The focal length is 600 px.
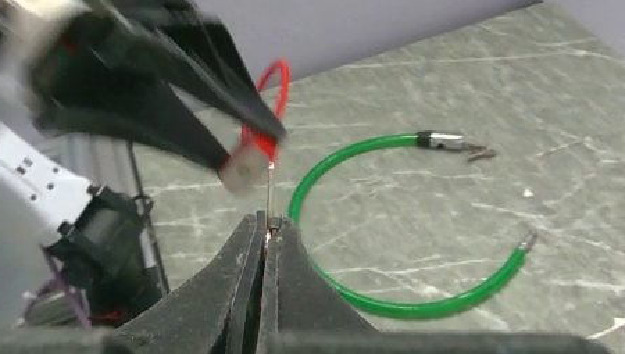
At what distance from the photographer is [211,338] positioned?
0.07 m

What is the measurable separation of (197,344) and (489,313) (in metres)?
0.61

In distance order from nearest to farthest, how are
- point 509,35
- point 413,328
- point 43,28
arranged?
point 43,28 < point 413,328 < point 509,35

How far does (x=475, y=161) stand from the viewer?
0.77 metres

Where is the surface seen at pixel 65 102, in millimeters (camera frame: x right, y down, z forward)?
(-119, -36, 284)

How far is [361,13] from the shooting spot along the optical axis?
908 mm

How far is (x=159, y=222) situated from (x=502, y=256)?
40.7 centimetres

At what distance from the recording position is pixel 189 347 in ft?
0.23

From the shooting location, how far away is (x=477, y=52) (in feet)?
3.00

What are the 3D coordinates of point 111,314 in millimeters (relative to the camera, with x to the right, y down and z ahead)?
(-215, 146, 641)

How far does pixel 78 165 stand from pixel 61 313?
0.24 meters

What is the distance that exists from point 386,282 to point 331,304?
1.945 feet

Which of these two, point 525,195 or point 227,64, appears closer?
point 227,64

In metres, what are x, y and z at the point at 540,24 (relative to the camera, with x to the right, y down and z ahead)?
(0.358, -0.241, 0.949)

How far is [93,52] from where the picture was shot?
0.28m

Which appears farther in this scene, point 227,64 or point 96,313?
point 96,313

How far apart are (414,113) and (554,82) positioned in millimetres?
207

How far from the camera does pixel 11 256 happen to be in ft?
2.36

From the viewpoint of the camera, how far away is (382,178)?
2.515 ft

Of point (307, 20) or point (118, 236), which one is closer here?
point (118, 236)

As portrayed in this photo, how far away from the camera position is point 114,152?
2.708 ft

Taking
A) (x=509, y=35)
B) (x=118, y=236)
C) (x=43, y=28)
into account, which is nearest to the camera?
(x=43, y=28)

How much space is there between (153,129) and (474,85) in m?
0.64
